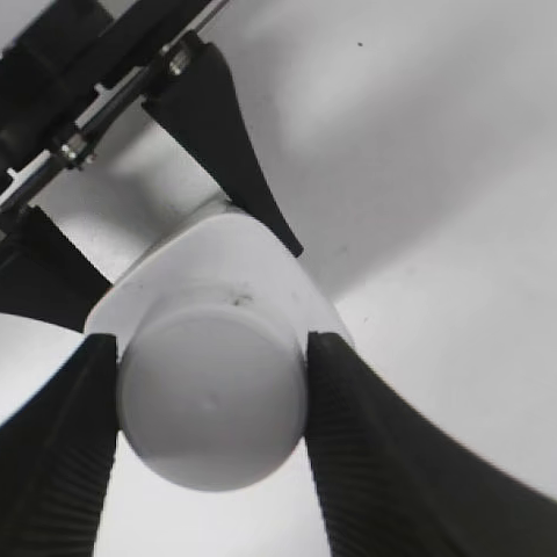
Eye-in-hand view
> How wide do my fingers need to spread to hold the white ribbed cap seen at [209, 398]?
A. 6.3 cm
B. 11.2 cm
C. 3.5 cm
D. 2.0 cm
C
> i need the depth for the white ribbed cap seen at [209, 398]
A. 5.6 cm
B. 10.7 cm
B
